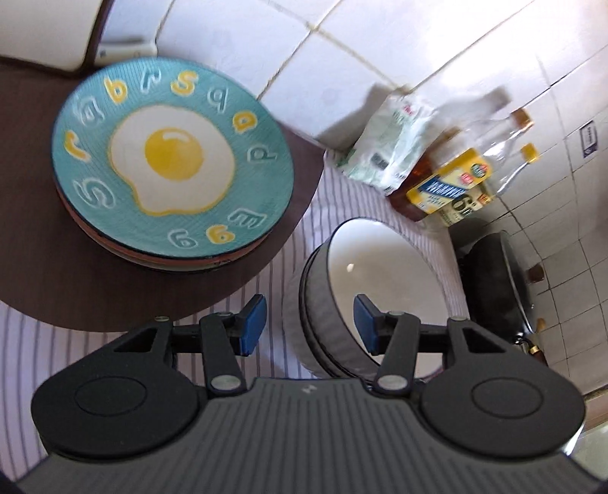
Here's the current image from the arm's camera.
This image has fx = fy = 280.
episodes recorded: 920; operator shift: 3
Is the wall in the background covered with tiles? Yes, the wall is tiled.
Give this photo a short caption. Gripper over bowls on a kitchen counter
Roughly how far is the spot at 155,26 from the dark pan at 501,281 in the actual scene, in cm? Answer in JSON. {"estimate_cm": 65.3}
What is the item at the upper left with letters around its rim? A teal plate
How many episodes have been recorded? 920 episodes
